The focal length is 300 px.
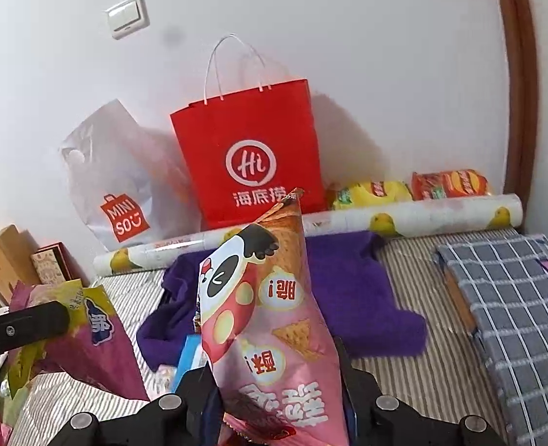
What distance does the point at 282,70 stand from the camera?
53.0cm

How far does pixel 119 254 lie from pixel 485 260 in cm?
65.8

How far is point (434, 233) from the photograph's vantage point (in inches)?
18.93

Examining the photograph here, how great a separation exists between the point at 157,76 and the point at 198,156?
227 mm

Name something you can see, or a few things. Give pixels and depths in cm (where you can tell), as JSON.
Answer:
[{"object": "folded checked cloth", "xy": [537, 327]}, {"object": "chips bag", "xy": [97, 342], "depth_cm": 14.4}, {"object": "pink panda snack bag", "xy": [273, 327], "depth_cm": 8.6}]

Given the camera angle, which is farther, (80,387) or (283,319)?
(80,387)

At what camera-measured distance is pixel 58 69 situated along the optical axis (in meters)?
0.526

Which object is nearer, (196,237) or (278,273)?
(278,273)

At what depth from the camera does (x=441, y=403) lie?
24.1cm

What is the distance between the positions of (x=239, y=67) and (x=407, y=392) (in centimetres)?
59.5

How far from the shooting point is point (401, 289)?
1.321 feet

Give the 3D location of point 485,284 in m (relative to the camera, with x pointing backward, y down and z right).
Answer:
(-0.323, 0.071, 0.283)

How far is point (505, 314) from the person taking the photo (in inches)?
10.96

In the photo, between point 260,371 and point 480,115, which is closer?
point 260,371

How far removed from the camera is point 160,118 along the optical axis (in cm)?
59.1

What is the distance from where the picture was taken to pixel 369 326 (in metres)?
0.324

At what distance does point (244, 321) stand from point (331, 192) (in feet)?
1.747

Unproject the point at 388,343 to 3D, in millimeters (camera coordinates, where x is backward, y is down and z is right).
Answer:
(-307, 135, 132)
